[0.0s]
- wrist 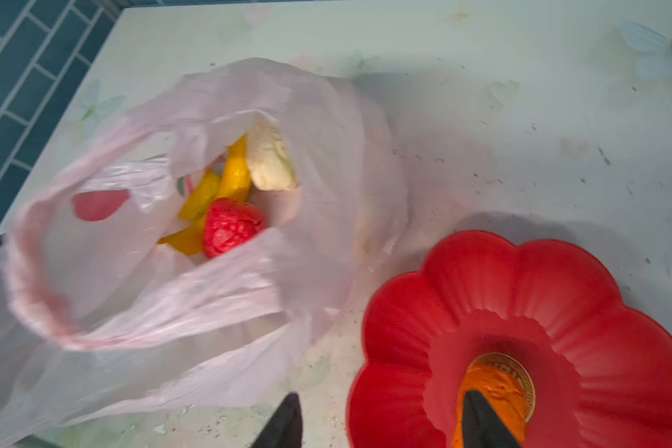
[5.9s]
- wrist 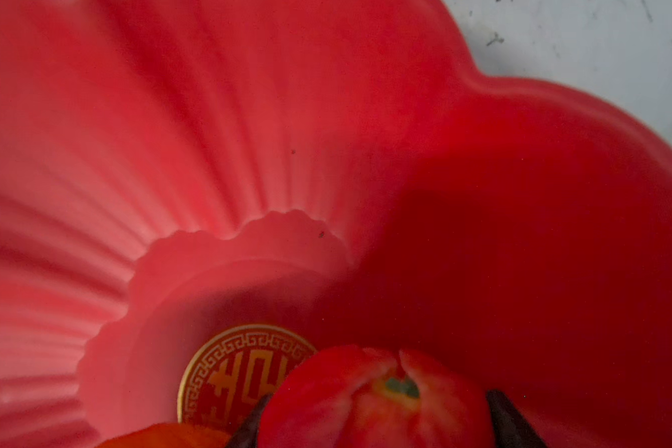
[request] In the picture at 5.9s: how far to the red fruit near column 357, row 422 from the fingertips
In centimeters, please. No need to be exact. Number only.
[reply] 3
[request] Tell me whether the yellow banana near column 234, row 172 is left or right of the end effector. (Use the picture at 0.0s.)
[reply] left
